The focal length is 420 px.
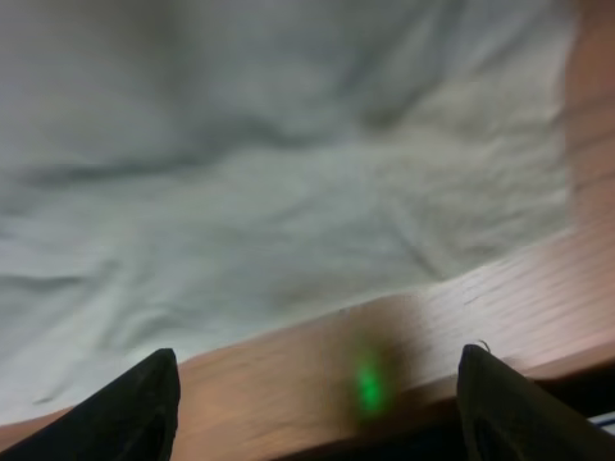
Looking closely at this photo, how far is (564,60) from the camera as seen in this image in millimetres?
110

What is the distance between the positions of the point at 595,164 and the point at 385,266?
7.7 cm

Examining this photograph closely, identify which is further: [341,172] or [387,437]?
[387,437]

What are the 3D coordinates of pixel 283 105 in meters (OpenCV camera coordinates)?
(-0.007, -0.036, 0.119)

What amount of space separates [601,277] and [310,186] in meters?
0.124

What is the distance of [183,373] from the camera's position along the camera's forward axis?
0.207 m

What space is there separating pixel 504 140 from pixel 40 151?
0.467ft

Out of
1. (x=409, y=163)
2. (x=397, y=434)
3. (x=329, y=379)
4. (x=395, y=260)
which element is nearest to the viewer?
(x=409, y=163)

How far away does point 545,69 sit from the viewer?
112mm

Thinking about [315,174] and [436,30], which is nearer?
[436,30]

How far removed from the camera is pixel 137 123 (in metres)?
0.122

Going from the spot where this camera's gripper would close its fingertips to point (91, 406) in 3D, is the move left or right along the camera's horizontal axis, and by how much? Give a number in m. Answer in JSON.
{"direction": "left", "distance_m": 0.036}

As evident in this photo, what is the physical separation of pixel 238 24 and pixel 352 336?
13.5 centimetres

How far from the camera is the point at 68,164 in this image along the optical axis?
0.431 feet

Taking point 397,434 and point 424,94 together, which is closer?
point 424,94

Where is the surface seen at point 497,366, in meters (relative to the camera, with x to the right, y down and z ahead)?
(0.037, 0.027, 0.080)

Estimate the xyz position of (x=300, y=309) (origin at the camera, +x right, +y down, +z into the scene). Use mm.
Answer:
(-3, 33, 176)

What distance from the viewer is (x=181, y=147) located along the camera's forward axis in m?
0.128

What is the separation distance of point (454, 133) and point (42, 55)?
0.382 feet

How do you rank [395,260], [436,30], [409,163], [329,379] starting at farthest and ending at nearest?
[329,379] > [395,260] > [409,163] > [436,30]

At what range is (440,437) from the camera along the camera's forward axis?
9.52 inches

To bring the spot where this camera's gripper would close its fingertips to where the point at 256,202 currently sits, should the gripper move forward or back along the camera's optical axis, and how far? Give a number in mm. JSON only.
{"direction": "forward", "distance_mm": 46}

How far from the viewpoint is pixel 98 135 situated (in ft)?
0.410

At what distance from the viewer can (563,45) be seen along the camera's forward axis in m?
0.107

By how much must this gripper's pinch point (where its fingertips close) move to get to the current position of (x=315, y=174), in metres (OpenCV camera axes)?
(0.001, -0.052, 0.039)

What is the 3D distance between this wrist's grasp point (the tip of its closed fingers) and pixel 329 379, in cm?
12.3

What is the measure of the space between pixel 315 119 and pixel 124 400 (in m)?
0.086
